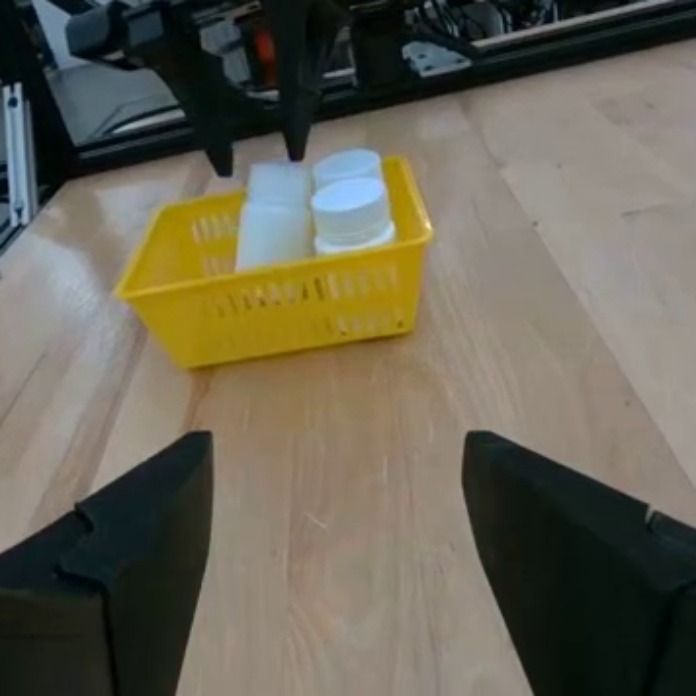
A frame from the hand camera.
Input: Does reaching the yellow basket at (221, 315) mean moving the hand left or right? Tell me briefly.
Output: The yellow basket at (221, 315) lies to the gripper's left.
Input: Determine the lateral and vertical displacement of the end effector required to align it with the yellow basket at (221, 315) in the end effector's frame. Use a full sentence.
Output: Move the gripper 0.037 meters to the left and 0.040 meters down.
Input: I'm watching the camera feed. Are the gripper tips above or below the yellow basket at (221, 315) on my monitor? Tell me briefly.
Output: In the shot, the gripper tips are below the yellow basket at (221, 315).
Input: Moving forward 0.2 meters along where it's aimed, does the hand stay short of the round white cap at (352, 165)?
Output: Yes.
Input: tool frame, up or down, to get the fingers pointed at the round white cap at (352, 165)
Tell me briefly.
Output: You'd move up.
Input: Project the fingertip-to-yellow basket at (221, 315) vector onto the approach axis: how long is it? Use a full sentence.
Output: Depth-wise, along the approach, the yellow basket at (221, 315) lies in front of the fingers by 0.203 meters.
